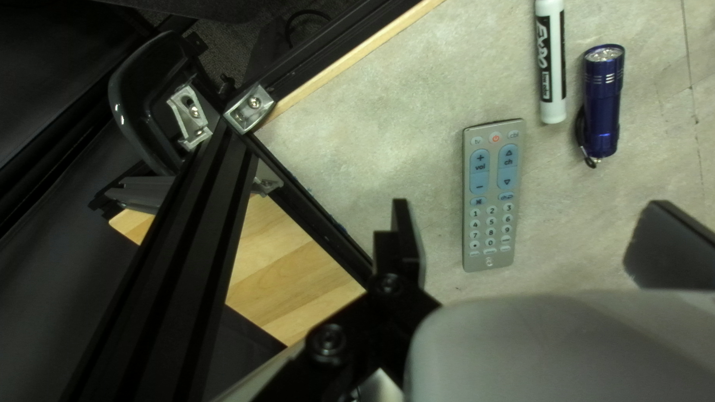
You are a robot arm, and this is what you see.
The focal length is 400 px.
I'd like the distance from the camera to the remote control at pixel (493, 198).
0.337 metres

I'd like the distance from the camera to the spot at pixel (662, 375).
0.065 metres

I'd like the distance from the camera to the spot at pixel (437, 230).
0.385 metres

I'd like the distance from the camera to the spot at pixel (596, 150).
0.321 metres

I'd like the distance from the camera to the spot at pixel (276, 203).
0.322 metres

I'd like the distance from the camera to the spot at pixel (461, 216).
0.367 metres

